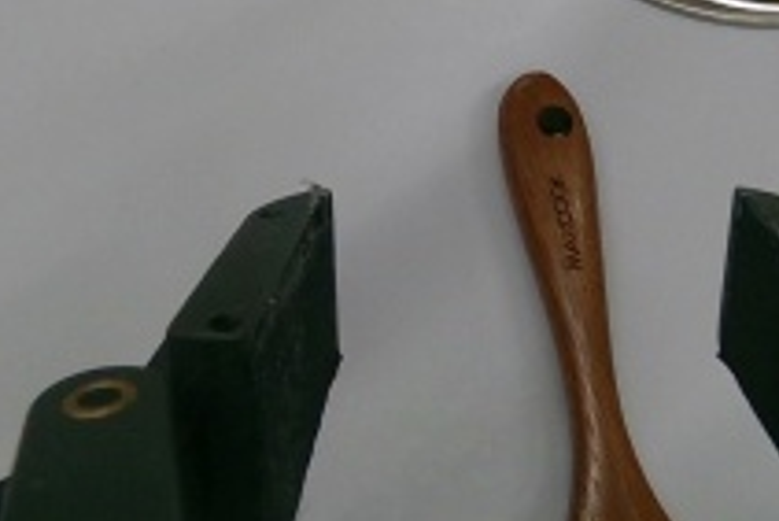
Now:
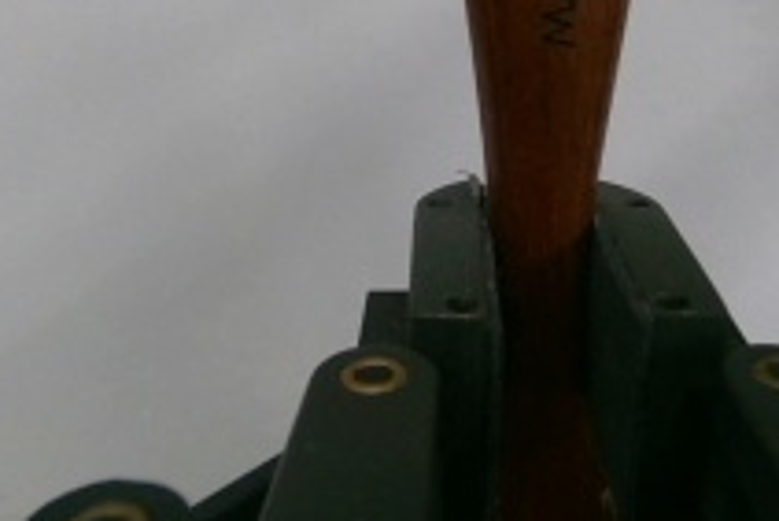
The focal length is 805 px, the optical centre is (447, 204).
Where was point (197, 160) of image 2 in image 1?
hidden
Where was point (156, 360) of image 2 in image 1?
hidden
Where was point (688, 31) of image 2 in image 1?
[755, 131]
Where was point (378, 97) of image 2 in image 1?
[431, 200]
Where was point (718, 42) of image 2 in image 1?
out of view
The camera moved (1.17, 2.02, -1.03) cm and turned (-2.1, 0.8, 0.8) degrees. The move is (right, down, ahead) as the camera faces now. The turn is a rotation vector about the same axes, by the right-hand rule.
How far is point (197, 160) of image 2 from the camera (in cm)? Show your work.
In image 1: hidden, so can't triangulate
Depth ≈ 20.9 cm
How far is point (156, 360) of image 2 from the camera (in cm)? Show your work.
In image 1: hidden, so can't triangulate
Depth ≈ 19.0 cm
